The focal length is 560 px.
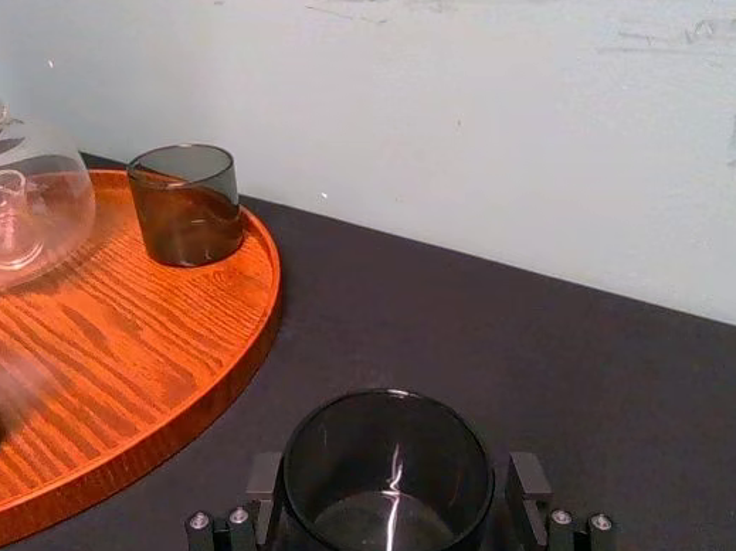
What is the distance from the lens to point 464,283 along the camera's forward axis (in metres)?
0.36

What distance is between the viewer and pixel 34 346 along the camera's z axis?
0.30 metres

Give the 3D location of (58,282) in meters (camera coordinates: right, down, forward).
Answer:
(-0.193, 0.005, 0.350)

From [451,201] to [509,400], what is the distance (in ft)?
0.53

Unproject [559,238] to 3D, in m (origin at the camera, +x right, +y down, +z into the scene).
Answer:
(0.125, -0.024, 0.363)

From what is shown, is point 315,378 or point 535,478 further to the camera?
point 315,378

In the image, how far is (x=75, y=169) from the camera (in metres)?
0.36

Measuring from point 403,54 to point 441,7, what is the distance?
0.121ft

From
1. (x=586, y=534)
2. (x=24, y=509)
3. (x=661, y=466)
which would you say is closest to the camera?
(x=586, y=534)

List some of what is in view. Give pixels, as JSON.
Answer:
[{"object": "glass", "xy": [386, 499]}]

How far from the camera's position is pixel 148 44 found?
0.46 meters

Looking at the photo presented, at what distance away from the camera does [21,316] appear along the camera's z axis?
0.32m

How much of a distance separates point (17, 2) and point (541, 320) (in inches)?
20.55

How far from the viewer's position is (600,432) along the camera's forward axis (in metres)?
0.26

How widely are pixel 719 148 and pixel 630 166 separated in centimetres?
4.5

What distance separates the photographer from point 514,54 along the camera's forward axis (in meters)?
0.33

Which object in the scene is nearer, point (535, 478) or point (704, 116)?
point (535, 478)

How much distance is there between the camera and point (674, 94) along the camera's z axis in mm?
297
